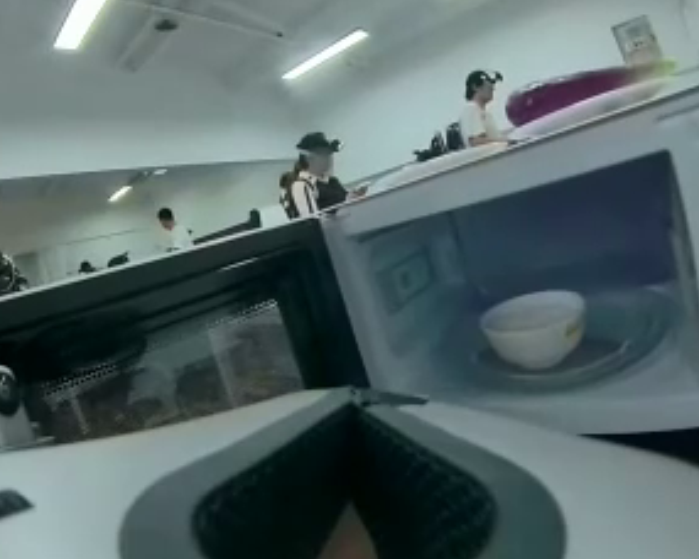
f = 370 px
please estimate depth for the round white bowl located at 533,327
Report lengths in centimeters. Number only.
32.5
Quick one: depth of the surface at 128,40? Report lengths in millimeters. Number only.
3013
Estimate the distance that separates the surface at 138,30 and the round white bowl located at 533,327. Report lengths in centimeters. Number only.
428.8
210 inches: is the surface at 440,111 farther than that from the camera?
No.
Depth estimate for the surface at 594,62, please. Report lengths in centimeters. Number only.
308.3
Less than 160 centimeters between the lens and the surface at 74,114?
No.
